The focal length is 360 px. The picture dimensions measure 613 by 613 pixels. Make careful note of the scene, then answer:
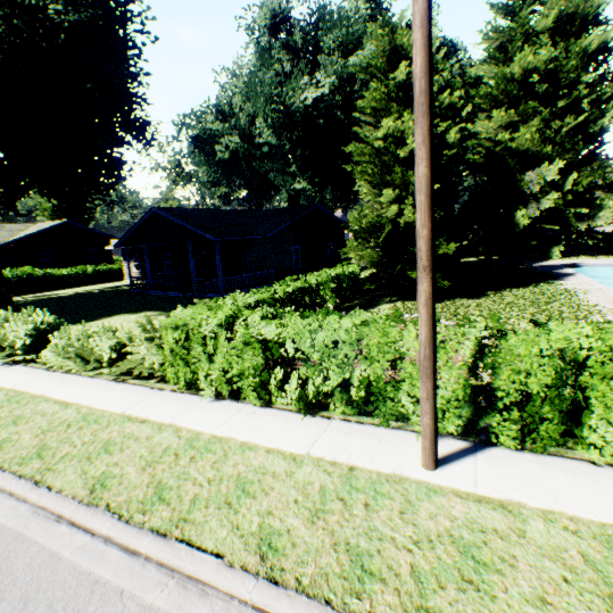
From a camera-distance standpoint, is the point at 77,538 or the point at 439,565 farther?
the point at 77,538

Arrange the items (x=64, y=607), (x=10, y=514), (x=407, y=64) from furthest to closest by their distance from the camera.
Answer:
(x=407, y=64), (x=10, y=514), (x=64, y=607)

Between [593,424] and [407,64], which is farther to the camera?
[407,64]

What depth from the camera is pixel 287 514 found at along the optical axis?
4.30 metres

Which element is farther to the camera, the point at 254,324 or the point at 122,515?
the point at 254,324

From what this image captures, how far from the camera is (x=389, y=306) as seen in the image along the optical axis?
15.9m

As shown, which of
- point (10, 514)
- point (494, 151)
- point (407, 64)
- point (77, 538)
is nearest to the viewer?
point (77, 538)

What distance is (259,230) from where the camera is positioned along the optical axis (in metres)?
24.3

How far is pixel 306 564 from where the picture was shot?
3646 mm

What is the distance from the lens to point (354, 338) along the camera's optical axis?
6.09 meters

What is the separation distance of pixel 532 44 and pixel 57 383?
129 feet

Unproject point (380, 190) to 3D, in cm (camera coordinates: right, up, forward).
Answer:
(345, 549, 1698)

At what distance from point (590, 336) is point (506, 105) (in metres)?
33.6

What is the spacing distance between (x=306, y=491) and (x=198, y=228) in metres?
18.9

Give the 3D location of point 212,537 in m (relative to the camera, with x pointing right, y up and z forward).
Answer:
(-1.03, -2.49, 4.03)

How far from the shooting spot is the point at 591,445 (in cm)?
544

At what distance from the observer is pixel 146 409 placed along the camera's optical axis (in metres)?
7.21

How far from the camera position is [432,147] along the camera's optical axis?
4187 mm

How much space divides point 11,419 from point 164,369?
2960 mm

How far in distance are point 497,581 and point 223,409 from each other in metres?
4.93

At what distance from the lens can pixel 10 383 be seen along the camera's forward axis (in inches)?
360

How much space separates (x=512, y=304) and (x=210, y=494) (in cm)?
1419

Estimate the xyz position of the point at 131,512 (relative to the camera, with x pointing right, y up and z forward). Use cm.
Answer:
(-213, -248, 447)
